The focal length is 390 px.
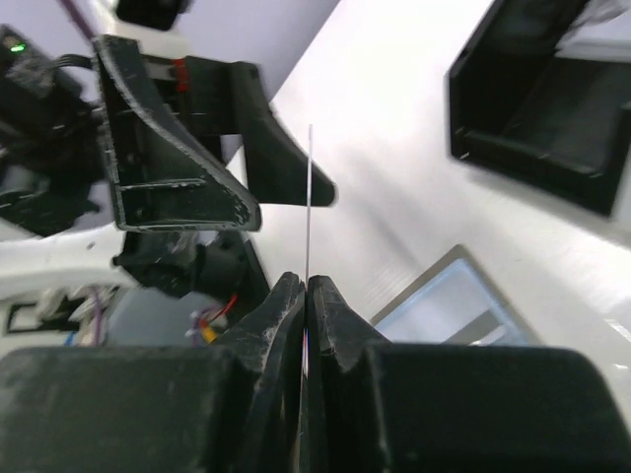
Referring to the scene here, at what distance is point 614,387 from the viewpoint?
0.678 feet

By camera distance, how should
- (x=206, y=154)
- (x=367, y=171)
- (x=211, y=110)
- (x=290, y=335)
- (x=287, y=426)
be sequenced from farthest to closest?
(x=367, y=171)
(x=211, y=110)
(x=206, y=154)
(x=290, y=335)
(x=287, y=426)

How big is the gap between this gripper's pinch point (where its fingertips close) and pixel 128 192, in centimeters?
12.2

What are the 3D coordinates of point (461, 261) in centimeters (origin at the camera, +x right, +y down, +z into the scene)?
(11.3, 2.1, 29.3)

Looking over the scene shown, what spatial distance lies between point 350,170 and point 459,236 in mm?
160

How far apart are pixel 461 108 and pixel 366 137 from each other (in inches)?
6.19

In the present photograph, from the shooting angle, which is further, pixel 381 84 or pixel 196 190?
pixel 381 84

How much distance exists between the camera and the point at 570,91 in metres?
0.272

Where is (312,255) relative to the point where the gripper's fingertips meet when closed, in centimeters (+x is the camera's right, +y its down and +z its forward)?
(0.1, 0.6, 27.5)

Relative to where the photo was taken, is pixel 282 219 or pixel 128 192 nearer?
pixel 128 192

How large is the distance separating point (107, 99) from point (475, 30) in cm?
23.7

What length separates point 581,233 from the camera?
9.55 inches

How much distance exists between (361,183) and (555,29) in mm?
203

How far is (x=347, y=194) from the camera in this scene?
415 mm

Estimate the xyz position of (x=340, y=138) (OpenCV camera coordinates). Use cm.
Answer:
(3.3, -11.2, 45.8)

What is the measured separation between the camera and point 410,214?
0.345m

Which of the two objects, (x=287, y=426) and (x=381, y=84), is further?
(x=381, y=84)

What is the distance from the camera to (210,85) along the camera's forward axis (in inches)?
10.24

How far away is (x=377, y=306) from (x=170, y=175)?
0.209m

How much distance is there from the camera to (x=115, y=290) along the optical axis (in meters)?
0.899

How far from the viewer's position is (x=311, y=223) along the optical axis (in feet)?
1.458

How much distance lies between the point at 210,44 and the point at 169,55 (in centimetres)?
41.7

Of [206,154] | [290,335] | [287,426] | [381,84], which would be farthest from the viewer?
[381,84]

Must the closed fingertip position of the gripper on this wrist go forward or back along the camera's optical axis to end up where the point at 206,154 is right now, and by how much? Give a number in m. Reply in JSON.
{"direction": "forward", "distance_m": 0.048}

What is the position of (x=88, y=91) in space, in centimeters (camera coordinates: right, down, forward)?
(-15.7, -10.0, 26.8)

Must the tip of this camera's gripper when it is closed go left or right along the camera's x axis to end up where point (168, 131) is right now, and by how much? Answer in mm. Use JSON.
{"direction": "left", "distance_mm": 70}

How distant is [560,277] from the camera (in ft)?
0.797
